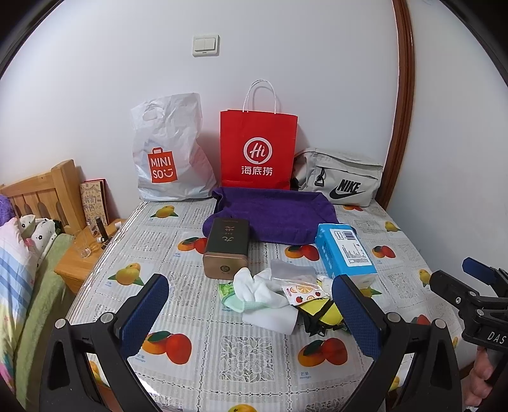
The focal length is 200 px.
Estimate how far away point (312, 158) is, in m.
0.591
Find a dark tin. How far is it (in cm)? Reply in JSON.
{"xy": [226, 249], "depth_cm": 34.2}
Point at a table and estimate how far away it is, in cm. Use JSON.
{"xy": [247, 352], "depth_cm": 24.4}
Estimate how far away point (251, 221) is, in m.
0.512
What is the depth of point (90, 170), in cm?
64.7
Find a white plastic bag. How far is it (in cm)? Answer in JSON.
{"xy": [170, 152], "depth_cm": 46.2}
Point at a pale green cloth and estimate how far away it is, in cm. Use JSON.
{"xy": [236, 301], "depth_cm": 28.0}
